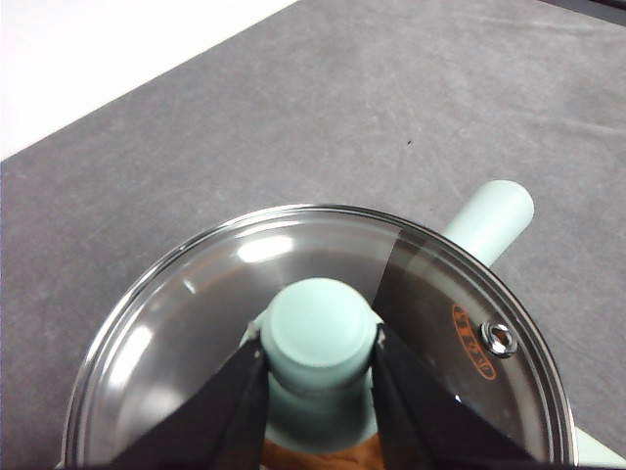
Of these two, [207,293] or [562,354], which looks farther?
[562,354]

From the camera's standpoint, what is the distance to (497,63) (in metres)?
0.53

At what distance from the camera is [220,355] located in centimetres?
16.3

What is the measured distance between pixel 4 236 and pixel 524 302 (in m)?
0.42

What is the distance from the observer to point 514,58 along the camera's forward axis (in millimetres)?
532

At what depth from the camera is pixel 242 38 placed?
56.6cm

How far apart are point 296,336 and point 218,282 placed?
75mm

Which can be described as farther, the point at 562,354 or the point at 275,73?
the point at 275,73

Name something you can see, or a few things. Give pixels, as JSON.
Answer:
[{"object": "potatoes", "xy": [317, 458]}]

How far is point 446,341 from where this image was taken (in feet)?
0.53

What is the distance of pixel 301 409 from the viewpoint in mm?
111

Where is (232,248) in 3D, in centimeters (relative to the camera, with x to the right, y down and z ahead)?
(-3.5, 0.5, 17.8)

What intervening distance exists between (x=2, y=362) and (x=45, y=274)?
7.1 centimetres

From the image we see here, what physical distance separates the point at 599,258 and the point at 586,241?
1.7 centimetres

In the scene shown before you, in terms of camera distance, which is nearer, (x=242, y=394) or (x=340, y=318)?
(x=242, y=394)

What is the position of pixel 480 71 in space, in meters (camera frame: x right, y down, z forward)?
(0.185, -0.189, 0.515)

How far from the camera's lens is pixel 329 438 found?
4.48 inches

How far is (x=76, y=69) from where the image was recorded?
440 mm
